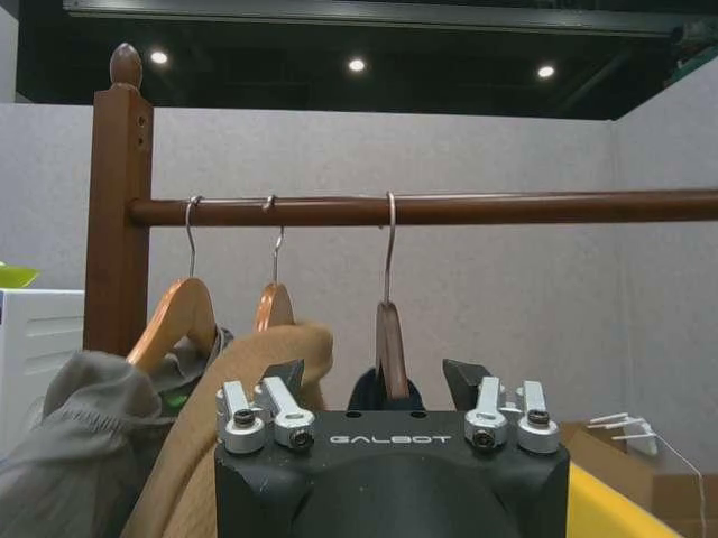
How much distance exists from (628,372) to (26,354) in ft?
7.558

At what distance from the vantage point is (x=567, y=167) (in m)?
2.027

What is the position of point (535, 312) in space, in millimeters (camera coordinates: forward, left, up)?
(1974, -810, -178)

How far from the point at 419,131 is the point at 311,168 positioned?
520 mm

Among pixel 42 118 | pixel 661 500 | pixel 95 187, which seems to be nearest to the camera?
pixel 95 187

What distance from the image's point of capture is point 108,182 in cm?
37.4

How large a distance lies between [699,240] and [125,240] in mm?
1941

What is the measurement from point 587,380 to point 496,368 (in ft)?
1.382

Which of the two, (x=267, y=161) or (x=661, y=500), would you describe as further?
(x=267, y=161)

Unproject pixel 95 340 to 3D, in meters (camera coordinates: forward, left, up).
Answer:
(0.366, 0.216, -0.057)

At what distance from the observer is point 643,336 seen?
1.878 metres

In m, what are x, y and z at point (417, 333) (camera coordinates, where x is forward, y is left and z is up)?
(1.948, -0.278, -0.269)

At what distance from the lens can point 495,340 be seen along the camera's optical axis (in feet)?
6.428

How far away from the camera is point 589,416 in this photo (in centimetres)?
195.9

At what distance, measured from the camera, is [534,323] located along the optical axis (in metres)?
1.971

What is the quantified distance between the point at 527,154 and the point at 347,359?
4.083 ft

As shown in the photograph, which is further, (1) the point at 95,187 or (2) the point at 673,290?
(2) the point at 673,290

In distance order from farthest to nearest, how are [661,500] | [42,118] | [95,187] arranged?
[42,118] → [661,500] → [95,187]

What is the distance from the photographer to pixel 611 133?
6.800 ft

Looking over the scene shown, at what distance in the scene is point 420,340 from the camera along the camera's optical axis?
194.6 centimetres

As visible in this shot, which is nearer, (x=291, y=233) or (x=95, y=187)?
(x=95, y=187)

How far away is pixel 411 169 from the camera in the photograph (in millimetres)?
1990

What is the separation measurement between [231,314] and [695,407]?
1.846 meters
